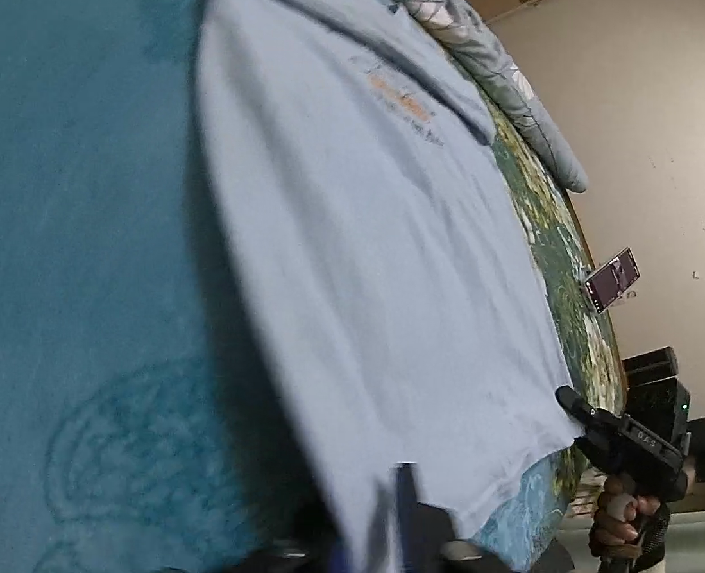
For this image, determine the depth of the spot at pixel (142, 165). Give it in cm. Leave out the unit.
10.7
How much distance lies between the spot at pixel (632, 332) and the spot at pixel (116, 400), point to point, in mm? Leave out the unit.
2238
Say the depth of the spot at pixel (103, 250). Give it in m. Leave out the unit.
0.090
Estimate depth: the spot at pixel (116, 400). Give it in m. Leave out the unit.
0.079
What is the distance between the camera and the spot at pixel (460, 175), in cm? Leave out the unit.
28.5
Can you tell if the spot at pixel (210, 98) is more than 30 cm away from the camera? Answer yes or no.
no
